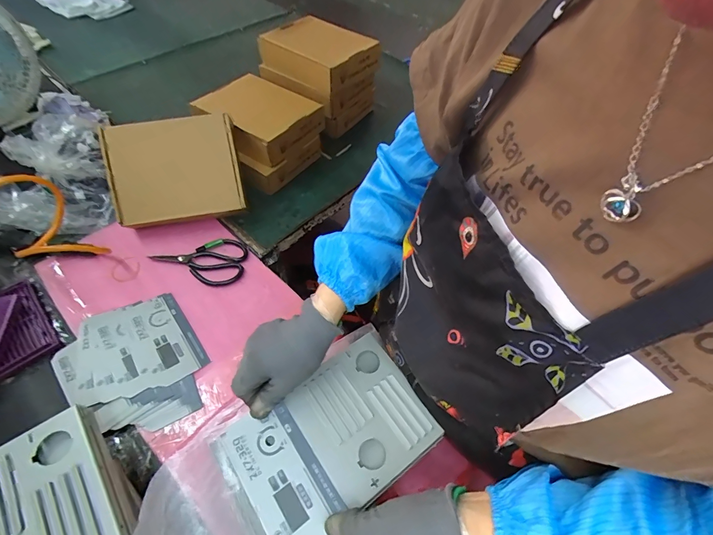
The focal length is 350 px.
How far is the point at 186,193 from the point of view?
976mm

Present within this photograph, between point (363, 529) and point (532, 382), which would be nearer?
point (532, 382)

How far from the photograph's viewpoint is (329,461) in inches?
15.20

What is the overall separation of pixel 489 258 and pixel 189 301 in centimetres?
51.7

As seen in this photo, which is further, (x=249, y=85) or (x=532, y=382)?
(x=249, y=85)

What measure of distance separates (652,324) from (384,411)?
316 millimetres

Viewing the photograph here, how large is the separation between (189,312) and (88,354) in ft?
0.469

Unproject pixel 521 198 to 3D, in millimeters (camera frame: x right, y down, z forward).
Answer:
(91, -38, 195)

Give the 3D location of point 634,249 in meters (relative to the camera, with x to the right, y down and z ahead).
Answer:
(0.119, -0.008, 0.151)

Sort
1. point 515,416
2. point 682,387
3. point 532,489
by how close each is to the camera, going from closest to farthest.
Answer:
point 682,387 < point 515,416 < point 532,489

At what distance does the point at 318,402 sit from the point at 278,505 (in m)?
0.107

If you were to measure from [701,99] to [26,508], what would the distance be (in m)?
0.545

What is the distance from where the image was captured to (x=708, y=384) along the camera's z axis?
0.151 m

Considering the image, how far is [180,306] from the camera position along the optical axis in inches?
22.62

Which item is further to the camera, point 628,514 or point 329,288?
point 329,288

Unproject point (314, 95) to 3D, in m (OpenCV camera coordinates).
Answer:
(-0.112, -0.455, 0.929)

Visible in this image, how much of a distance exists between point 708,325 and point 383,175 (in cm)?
32.2

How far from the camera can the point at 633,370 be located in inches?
6.62

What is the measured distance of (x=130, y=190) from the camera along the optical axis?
842 millimetres

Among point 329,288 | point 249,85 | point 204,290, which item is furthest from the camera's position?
point 249,85

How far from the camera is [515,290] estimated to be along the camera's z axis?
0.203 metres

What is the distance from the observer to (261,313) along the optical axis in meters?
0.568

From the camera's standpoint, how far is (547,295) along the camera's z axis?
0.189 m
